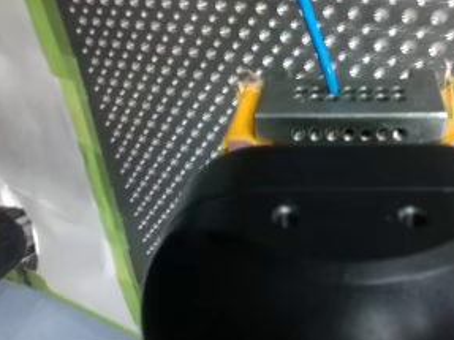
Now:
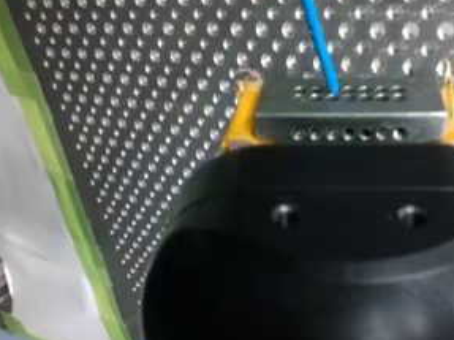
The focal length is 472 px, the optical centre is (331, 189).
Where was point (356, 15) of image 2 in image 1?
[340, 28]
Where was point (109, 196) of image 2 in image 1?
[132, 168]
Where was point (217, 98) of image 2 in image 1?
[227, 89]
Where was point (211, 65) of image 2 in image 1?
[222, 61]
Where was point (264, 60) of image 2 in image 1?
[266, 61]
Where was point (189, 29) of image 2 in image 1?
[205, 30]
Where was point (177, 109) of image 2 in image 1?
[193, 97]
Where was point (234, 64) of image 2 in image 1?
[241, 62]
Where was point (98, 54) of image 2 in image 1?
[129, 45]
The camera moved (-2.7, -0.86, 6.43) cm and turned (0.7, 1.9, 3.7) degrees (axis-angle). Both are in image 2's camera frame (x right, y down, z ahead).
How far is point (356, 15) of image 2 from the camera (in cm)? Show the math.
Same point in image 1: (340, 28)
Lens distortion: small
Without the rotation = (340, 28) rotated by (-0.7, -1.9, -3.7) degrees = (314, 35)
Shift in x = 314 - 356 = -42 px
Pixels from centre = 314 - 331 = -17 px
Depth = (focal length * move right - pixels from centre * move ahead) / shift = (472 * (-2.7) - (-17) * 6.43) / (-42) = (-1274.4 - (-109.31)) / (-42) = -1165.09 / (-42) = 27.7 cm
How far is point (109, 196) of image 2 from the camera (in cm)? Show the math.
Same point in image 1: (132, 168)
Lens distortion: small
Without the rotation = (132, 168) rotated by (-0.7, -1.9, -3.7) degrees = (113, 187)
Shift in y = 187 - 196 = -9 px, too small to triangulate
Depth by eye ≈ 48.0 cm
